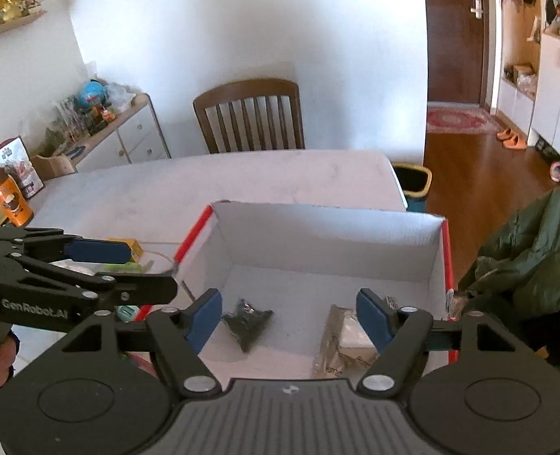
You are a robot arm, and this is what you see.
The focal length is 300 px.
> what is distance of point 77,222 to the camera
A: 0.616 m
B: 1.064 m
A
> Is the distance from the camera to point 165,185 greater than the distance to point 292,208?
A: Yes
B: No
A
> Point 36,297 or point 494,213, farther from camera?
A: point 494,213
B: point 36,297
A
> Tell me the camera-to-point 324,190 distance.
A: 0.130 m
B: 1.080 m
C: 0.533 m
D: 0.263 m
C
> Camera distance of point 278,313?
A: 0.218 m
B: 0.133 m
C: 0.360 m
C
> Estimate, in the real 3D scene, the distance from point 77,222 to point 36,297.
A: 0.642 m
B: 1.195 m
A
